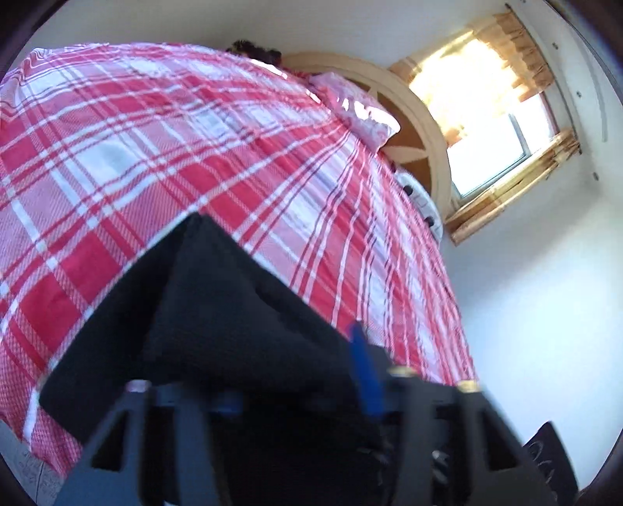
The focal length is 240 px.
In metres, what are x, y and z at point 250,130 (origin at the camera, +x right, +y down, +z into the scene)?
(-0.078, -0.193, 0.296)

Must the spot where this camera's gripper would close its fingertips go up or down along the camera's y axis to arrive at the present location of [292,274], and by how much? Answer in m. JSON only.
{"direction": "up", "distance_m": 0.026}

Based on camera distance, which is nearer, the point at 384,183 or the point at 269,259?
the point at 269,259

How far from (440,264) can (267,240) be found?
1227 mm

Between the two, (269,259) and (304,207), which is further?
(304,207)

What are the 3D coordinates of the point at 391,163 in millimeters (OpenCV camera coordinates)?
(650, -763, 1577)

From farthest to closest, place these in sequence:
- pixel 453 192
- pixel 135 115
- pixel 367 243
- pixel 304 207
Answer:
pixel 453 192, pixel 367 243, pixel 304 207, pixel 135 115

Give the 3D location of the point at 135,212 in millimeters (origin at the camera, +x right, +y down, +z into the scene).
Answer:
(-114, -36, 129)

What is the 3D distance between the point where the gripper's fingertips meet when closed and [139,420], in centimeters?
9.8

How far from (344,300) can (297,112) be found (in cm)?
54.5

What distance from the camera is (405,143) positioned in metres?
1.486

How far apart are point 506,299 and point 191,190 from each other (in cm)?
232.8

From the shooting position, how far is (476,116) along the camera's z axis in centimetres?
118.2

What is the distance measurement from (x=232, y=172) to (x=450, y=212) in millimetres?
2074

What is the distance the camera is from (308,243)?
0.874 feet

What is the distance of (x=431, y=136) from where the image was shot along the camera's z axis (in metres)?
1.392

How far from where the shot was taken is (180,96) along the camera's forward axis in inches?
8.33

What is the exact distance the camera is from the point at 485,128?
1241mm

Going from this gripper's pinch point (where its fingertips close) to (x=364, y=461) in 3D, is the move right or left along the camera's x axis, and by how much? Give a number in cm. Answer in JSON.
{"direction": "right", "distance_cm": 2.9}

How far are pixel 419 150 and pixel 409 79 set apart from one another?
1.861 feet

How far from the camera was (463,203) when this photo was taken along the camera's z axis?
169.6 cm

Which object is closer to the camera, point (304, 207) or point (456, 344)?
point (304, 207)

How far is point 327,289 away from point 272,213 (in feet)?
0.323

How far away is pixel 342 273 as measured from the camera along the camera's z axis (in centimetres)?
29.3

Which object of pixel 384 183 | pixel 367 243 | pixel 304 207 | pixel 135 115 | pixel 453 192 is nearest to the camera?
pixel 135 115

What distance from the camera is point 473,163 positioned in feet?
4.928

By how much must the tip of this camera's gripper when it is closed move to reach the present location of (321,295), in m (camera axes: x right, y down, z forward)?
(0.017, -0.005, 0.106)
